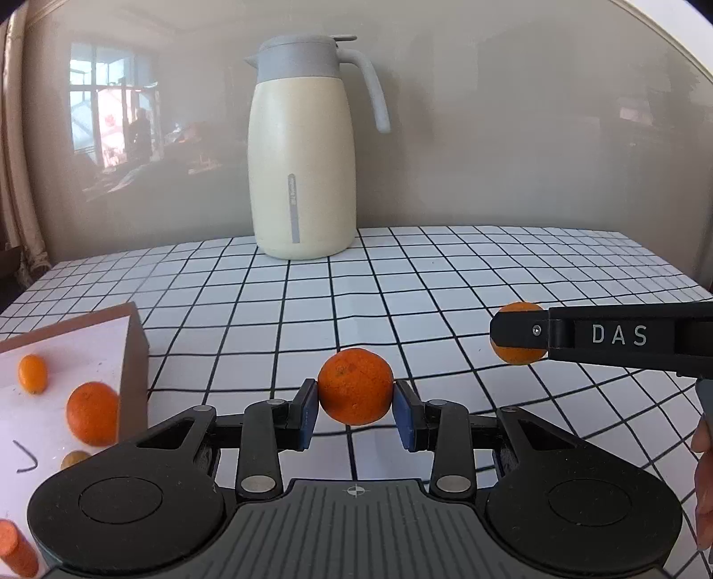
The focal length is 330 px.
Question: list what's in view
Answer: There's a cream jug, several round orange fruit-like items, a brown-rimmed white box, a black gripper, a black bar marked DAS, part of a hand, and a white surface with a black grid.

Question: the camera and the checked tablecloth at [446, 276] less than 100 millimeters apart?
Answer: no

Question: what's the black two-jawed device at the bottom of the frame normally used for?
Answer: It's used for gripping and picking up objects.

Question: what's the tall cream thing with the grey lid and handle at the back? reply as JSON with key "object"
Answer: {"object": "thermos jug"}

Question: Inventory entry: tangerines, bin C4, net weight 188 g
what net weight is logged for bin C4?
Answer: The logged net weight for bin C4 is 188 g.

